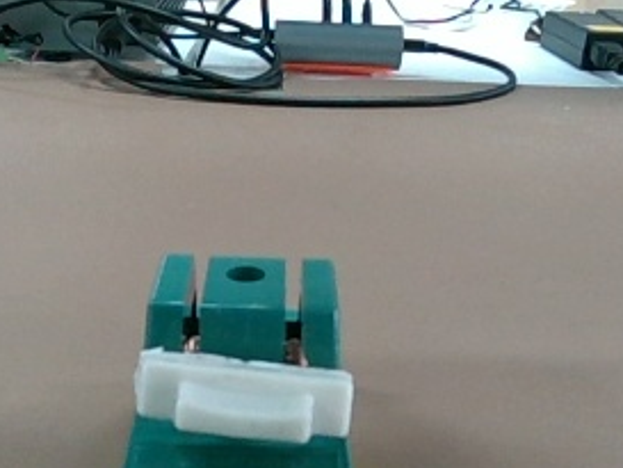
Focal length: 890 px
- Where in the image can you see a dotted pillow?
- I can't spot any dotted pillow.
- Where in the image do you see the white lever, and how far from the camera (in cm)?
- 245,398, 15 centimetres
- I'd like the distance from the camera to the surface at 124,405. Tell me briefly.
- The surface at 124,405 is at a depth of 23 centimetres.
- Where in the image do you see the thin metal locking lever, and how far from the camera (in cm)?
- I can't answer that: there isn't a thin metal locking lever in the photo.
